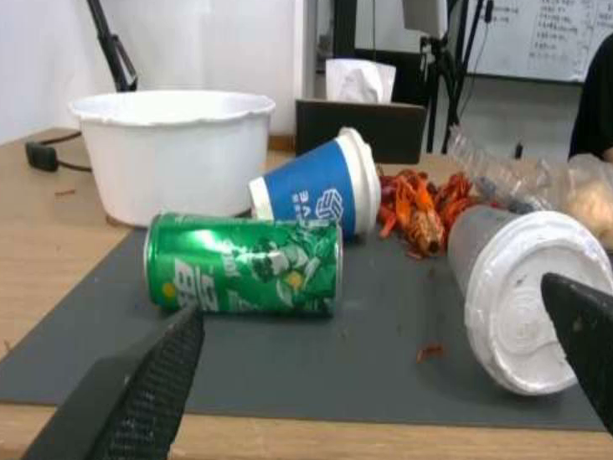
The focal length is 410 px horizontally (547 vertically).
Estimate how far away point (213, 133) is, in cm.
40.5
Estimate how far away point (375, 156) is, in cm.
72.6
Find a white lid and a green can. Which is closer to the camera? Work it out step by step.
White lid: at (510, 328), depth ≈ 23.8 cm
Green can: at (231, 266), depth ≈ 29.0 cm
Depths: 23.8 < 29.0
Closer: white lid
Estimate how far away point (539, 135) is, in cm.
278.6
